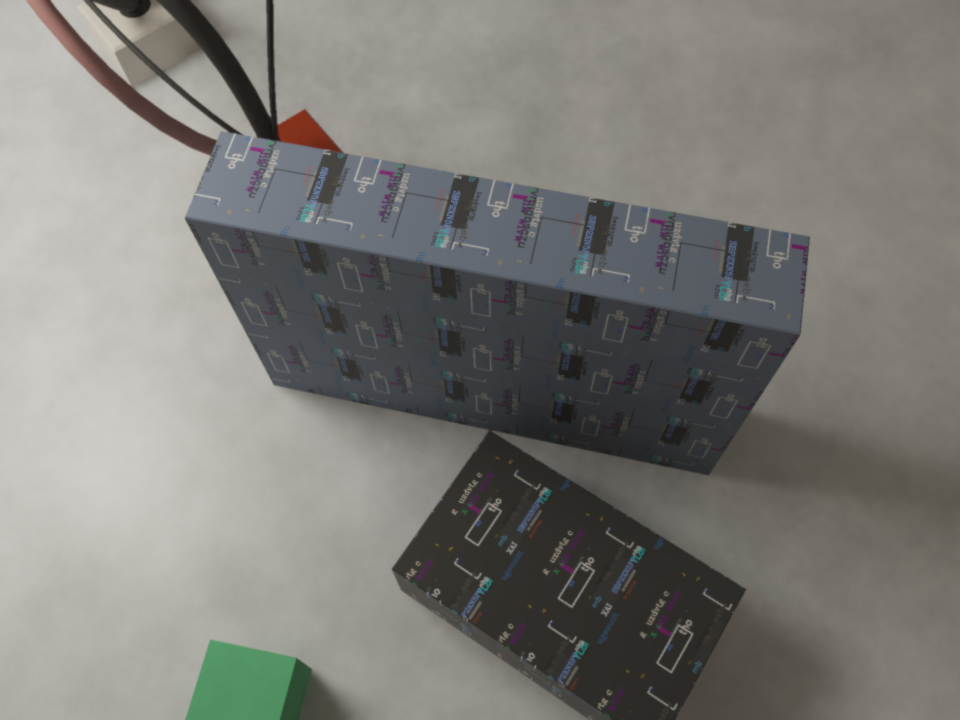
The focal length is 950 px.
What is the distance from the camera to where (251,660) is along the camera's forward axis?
52.5 cm

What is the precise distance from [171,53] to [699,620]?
58.4 cm

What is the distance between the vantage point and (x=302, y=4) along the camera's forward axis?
31.31 inches

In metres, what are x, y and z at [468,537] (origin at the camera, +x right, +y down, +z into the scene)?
(-0.007, 0.101, 0.540)

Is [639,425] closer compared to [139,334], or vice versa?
[639,425]

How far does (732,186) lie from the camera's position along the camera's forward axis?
712mm

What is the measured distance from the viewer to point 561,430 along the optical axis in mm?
603

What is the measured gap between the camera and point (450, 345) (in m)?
0.526

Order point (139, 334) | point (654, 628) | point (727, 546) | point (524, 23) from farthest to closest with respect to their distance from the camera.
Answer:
point (524, 23) > point (139, 334) > point (727, 546) > point (654, 628)

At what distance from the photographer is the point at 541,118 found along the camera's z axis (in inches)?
29.19

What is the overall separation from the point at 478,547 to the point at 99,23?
507mm

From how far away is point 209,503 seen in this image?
0.615m

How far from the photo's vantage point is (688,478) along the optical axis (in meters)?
0.617

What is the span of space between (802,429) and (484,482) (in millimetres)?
226

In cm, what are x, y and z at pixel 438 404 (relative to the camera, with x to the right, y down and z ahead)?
(-2.7, 2.9, 61.1)

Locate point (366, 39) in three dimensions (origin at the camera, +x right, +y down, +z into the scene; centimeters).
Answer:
(-9.3, -26.2, 77.8)

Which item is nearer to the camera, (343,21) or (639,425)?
(639,425)

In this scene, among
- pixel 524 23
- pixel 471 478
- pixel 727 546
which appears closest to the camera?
pixel 471 478

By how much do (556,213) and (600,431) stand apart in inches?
7.02

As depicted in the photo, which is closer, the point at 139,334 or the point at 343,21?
the point at 139,334

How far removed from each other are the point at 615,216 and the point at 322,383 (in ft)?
0.825

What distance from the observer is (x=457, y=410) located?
613 millimetres
